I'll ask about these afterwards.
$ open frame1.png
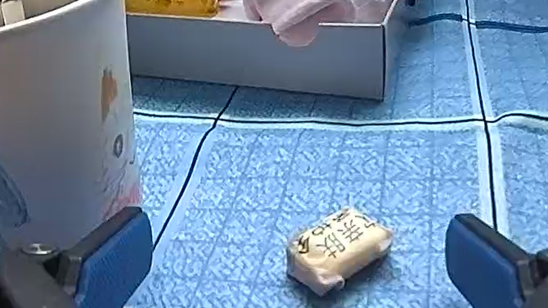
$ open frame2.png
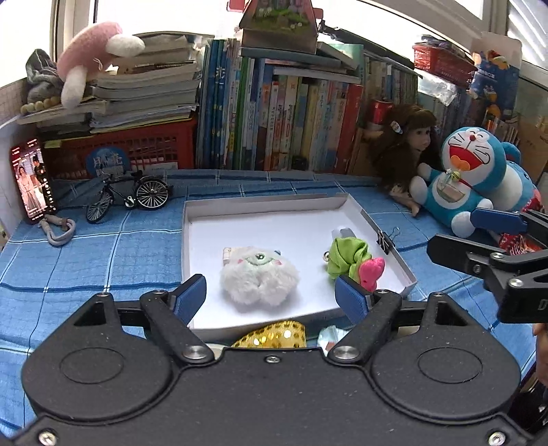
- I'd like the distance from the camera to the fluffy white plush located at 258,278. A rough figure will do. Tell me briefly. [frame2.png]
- I'd say 29 cm.
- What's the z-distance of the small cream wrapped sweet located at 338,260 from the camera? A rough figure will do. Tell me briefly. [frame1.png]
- About 17 cm.
